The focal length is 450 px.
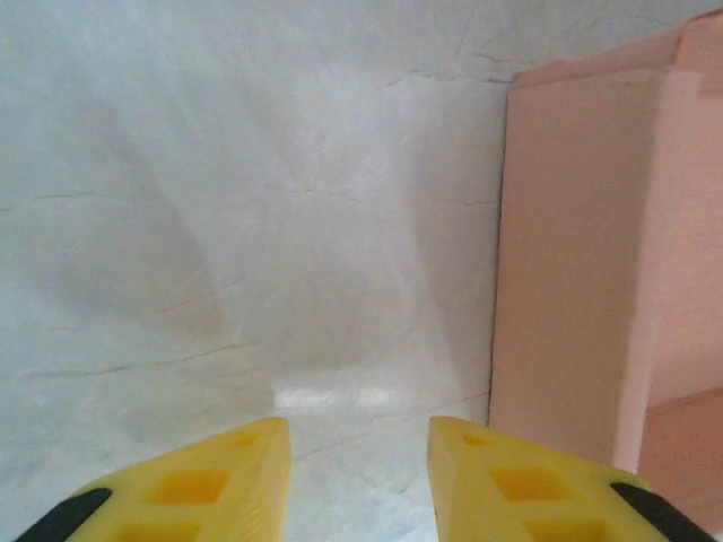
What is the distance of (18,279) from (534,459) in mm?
93

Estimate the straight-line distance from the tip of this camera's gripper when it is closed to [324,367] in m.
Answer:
0.018

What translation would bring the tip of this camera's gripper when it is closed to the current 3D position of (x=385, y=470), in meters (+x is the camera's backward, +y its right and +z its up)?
(-0.025, 0.007, -0.017)

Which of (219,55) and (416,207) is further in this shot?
(416,207)

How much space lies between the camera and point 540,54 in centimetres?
9.9

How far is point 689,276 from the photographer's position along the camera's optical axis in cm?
13.7

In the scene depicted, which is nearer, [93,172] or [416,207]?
[93,172]

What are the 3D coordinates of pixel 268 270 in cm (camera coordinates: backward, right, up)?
(-9.2, -1.8, 0.0)

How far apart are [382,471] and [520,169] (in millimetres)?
83

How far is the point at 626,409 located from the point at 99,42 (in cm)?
11.0

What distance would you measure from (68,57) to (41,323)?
0.153ft

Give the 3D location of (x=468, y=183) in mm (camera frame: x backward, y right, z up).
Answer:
(-102, 26, 21)

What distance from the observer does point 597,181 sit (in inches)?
3.02

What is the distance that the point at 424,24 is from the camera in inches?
3.50

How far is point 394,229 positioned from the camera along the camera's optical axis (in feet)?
0.325

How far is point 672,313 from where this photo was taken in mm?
139

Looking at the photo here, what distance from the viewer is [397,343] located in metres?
0.108

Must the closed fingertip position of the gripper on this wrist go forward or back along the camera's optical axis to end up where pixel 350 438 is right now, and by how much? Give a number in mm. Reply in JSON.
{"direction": "forward", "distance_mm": 18}

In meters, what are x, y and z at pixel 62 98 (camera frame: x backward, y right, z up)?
(-0.073, -0.048, 0.029)

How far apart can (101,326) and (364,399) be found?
0.060 m

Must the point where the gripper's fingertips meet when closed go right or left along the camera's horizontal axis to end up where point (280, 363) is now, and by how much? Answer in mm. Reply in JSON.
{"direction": "left", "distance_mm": 17}

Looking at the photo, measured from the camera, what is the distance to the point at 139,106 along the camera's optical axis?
0.077m

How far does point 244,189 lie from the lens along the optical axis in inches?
3.40

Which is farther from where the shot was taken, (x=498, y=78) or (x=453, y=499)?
(x=498, y=78)
